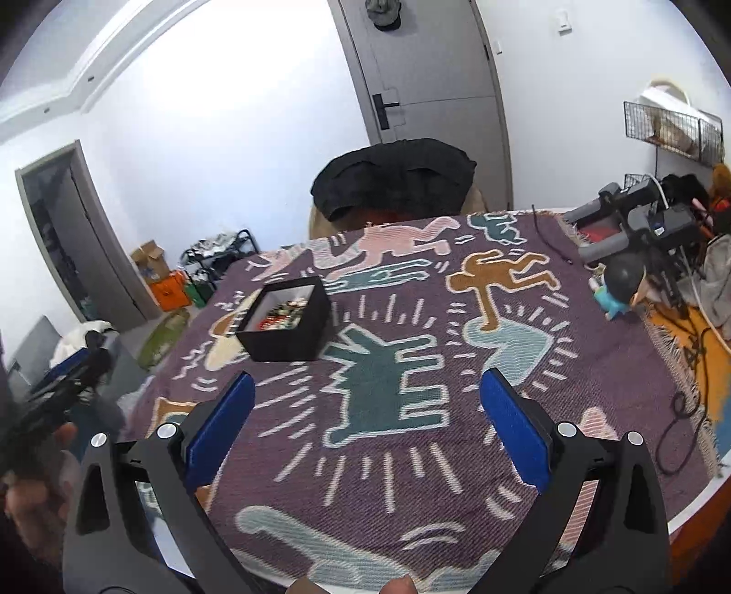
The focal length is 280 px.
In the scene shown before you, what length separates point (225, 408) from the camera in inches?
3.29

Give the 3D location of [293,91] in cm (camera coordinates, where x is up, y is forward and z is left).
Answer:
(126.1, 138.5, 45.6)

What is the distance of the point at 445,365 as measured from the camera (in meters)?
0.303

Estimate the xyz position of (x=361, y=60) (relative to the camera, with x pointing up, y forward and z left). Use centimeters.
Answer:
(138.4, 124.9, 2.8)

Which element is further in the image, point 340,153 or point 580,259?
point 340,153

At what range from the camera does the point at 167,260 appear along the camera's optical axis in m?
2.176

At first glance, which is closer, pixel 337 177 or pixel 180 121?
pixel 337 177

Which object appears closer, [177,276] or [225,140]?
[225,140]

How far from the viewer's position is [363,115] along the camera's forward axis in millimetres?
1471

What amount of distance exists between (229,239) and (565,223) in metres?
2.038

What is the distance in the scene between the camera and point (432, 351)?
0.326 metres

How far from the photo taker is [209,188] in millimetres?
1779

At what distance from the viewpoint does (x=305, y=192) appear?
1.799 meters

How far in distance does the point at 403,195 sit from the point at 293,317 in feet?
1.699

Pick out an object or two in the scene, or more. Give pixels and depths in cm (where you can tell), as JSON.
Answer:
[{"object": "small figurine", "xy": [619, 286]}, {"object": "blanket", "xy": [411, 434], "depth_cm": 24.4}]

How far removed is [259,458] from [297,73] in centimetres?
189.3

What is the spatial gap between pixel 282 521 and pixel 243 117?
202.8 cm

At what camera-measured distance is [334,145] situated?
1604 millimetres
